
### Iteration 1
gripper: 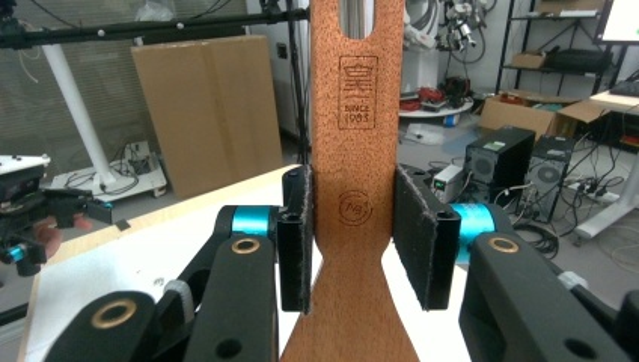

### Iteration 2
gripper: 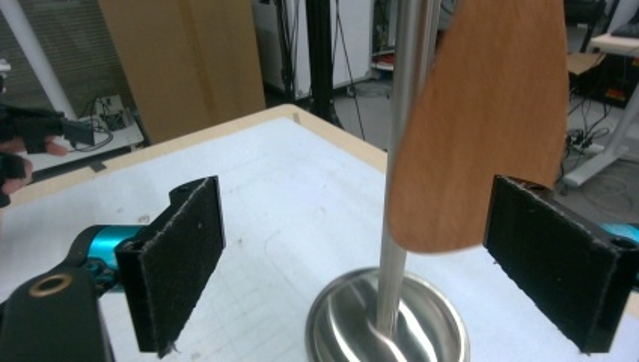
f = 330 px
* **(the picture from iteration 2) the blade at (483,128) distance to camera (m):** 0.14
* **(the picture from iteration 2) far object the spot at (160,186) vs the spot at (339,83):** spot at (339,83)
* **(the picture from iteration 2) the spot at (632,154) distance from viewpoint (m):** 1.68
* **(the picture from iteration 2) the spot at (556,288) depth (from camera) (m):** 0.07
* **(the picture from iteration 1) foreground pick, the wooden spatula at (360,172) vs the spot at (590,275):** wooden spatula at (360,172)
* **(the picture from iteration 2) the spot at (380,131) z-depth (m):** 2.19
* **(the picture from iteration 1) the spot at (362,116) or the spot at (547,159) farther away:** spot at (547,159)
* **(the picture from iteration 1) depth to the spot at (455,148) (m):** 2.54
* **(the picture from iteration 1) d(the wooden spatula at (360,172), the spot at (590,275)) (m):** 1.69
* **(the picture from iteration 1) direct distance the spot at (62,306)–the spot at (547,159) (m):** 1.80
